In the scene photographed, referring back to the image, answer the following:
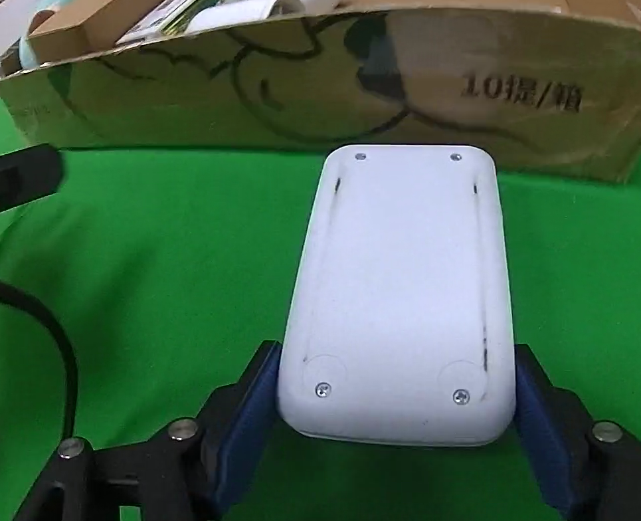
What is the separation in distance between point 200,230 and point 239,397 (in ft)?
0.377

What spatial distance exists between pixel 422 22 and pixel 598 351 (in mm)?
138

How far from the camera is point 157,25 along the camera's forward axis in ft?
0.645

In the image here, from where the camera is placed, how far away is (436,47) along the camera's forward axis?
13.7cm

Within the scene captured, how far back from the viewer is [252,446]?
92 millimetres

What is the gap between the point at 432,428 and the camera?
98 millimetres

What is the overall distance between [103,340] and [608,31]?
0.248 metres

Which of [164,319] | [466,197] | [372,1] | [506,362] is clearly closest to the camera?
[506,362]

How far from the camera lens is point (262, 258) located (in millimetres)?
175

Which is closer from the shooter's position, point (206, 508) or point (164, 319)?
point (206, 508)

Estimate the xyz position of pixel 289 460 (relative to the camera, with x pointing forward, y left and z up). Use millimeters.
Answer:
(131, 13, -69)

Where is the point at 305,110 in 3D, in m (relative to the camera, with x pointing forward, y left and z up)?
(0.182, 0.009, 0.069)

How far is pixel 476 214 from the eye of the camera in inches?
5.04

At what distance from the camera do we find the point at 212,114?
200mm

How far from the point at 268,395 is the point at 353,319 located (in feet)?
0.106

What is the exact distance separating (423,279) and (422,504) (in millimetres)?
74

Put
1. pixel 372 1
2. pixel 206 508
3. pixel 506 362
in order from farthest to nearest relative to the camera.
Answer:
1. pixel 372 1
2. pixel 506 362
3. pixel 206 508

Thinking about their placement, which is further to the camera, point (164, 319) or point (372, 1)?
point (372, 1)

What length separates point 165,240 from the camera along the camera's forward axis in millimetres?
195

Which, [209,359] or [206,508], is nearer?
[206,508]

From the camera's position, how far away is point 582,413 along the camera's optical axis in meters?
0.075

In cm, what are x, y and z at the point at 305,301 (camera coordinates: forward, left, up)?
(12.4, 0.5, -1.2)

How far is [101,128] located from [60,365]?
0.492ft
